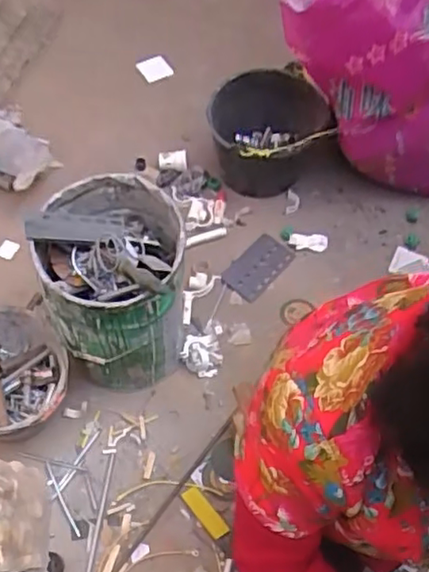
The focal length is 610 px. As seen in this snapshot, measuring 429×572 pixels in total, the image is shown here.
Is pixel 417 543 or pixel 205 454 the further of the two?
pixel 205 454

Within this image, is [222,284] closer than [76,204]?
No

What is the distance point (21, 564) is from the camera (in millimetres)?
444

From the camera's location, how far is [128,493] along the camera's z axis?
122.8cm

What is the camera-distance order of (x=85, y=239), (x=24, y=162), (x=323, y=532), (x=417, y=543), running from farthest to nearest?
1. (x=24, y=162)
2. (x=85, y=239)
3. (x=323, y=532)
4. (x=417, y=543)

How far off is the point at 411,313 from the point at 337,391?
0.097 metres

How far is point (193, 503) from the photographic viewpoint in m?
1.231

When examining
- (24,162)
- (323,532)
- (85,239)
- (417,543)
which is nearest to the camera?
(417,543)

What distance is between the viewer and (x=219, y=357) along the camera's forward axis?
144.3 cm

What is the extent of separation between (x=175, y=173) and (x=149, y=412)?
0.740 meters

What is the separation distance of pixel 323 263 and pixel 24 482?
1.236 metres

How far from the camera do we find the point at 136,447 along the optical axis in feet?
4.301

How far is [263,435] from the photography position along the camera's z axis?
0.647 meters

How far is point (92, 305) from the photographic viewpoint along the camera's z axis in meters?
1.123

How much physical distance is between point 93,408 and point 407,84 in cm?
94.5

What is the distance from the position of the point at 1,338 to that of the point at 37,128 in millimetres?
1046

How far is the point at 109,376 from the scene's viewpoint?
4.506ft

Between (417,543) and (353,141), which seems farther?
(353,141)

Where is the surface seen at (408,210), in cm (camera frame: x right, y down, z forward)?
(51.9, -17.8, 177.9)

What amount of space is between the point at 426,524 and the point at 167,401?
842mm

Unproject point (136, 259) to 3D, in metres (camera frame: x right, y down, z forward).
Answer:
(-0.148, -0.038, 1.199)

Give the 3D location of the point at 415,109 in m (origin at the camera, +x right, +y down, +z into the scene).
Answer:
(0.428, -0.353, 1.476)

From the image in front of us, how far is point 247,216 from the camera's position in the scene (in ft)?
5.614
